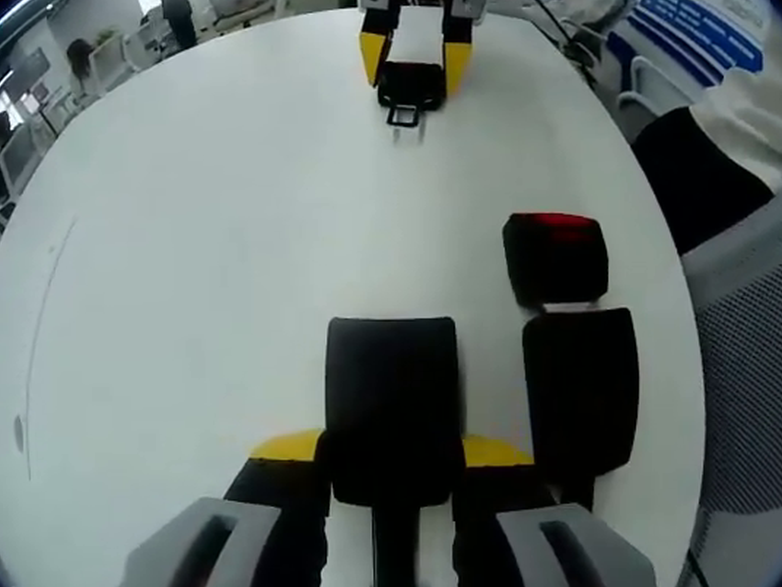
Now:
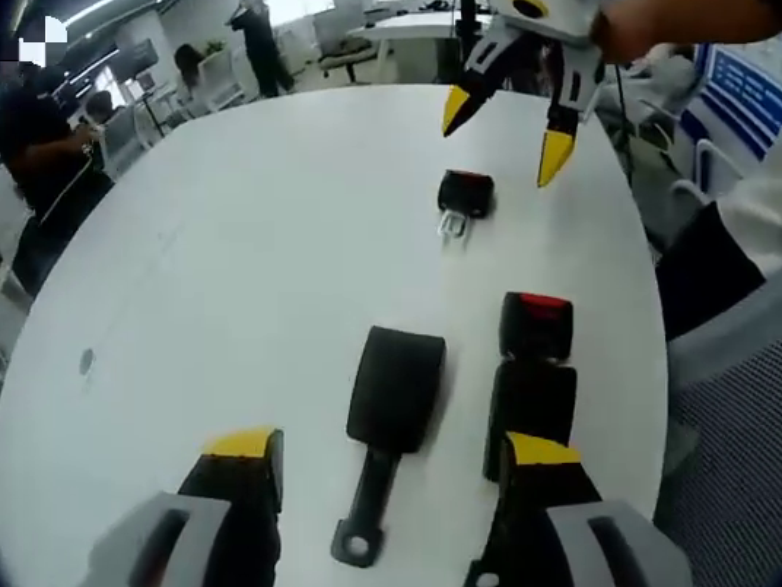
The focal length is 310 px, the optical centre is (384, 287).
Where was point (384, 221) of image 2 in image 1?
[315, 150]
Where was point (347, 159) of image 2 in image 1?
[254, 91]
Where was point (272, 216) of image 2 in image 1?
[166, 181]
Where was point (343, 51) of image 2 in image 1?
[239, 9]
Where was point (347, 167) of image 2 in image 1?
[255, 98]
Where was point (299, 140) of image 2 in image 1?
[193, 87]
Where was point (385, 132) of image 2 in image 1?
[297, 54]
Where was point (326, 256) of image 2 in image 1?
[242, 213]
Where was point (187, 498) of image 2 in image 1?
on the gripper
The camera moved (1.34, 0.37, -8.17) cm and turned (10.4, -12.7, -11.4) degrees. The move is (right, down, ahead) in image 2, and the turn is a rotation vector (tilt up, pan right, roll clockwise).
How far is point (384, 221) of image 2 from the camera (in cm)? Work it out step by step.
Same point in image 1: (315, 150)
Lens distortion: too large to triangulate
Depth ≈ 29.3 cm
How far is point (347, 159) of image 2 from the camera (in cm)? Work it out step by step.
Same point in image 1: (254, 91)
Lens distortion: too large to triangulate
Depth ≈ 36.9 cm
